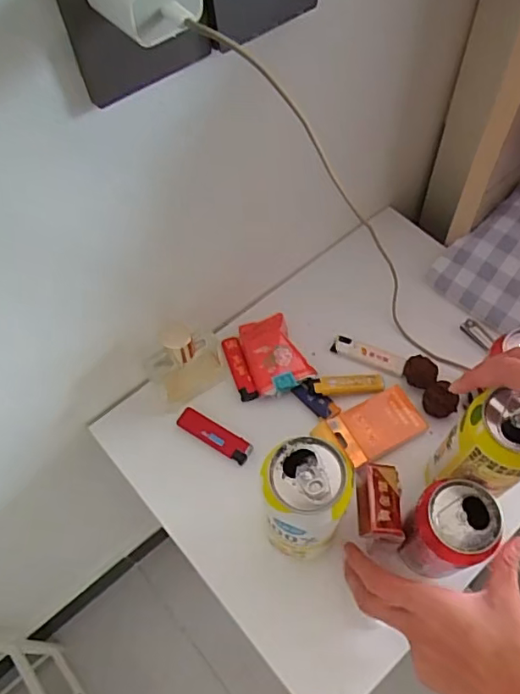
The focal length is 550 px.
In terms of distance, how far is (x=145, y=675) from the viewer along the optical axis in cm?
95.6

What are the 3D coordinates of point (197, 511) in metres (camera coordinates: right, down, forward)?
(-0.059, 0.156, 0.521)

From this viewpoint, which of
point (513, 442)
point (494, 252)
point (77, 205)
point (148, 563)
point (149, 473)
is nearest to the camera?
point (513, 442)

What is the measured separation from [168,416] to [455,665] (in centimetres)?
34.4

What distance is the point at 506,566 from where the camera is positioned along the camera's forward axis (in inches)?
16.61

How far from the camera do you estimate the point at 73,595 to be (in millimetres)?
853

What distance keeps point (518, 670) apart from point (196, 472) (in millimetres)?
311

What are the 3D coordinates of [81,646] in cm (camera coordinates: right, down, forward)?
(-30.5, 51.4, 94.0)

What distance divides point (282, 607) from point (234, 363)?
0.799ft

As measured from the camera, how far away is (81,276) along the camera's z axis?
499 millimetres

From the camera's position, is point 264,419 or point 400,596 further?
point 264,419

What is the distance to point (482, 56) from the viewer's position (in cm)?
53.4

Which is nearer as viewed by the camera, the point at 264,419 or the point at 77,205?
the point at 77,205

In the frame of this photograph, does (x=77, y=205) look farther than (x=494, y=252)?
No

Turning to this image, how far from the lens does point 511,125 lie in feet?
1.678

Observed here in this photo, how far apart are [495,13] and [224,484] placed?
50.4 cm

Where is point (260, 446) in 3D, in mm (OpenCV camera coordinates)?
(1, 99, 546)

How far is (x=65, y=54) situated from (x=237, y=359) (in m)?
0.340

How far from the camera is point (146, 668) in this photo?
95.6 cm

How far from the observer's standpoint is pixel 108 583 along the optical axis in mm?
927

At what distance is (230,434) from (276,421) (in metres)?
0.048

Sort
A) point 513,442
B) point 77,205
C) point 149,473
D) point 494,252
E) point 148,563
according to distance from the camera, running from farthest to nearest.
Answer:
point 148,563 > point 494,252 > point 149,473 > point 77,205 > point 513,442

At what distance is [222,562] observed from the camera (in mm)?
499
